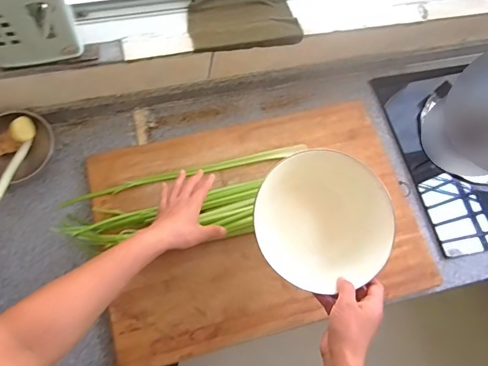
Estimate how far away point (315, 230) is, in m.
0.507
